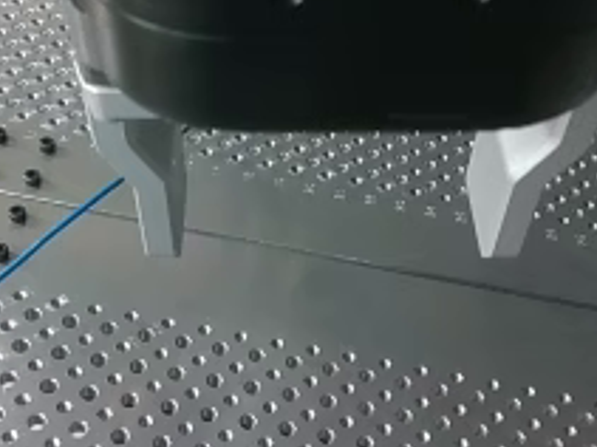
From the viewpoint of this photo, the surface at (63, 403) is 0.418 m away.
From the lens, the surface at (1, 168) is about 0.511 m away.
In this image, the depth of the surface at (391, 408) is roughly 0.452 m.
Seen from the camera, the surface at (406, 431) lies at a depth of 0.444 m.
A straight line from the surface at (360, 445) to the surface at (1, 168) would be 0.266 m long.
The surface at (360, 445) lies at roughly 0.439 m from the camera.
